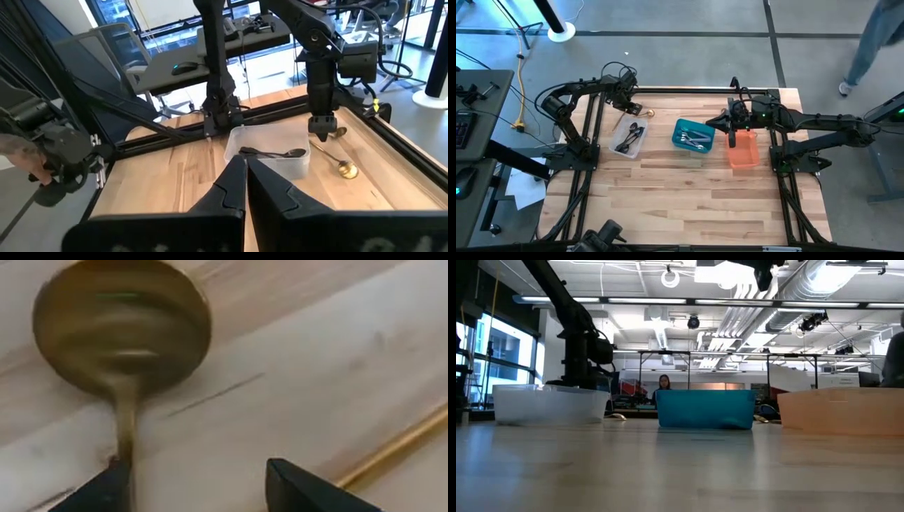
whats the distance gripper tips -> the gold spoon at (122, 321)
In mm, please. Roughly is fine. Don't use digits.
forty-five millimetres
